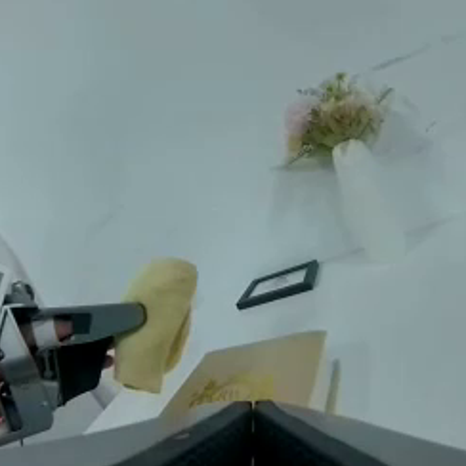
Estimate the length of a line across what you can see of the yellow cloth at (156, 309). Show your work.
True size ~ 14.3 cm
Edges: (143, 391), (165, 259)
Size in the image = sqrt((165 - 143)**2 + (391 - 259)**2) = 134 px
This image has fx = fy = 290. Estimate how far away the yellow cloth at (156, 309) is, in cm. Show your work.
Distance = focal length * true size / size in the image = 290 * 14.3 / 134 = 30.9 cm
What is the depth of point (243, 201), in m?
0.599
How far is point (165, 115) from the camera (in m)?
0.582
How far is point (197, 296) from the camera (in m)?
0.716
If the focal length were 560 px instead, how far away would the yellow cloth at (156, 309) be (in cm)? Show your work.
Distance = focal length * true size / size in the image = 560 * 14.3 / 134 = 59.8 cm
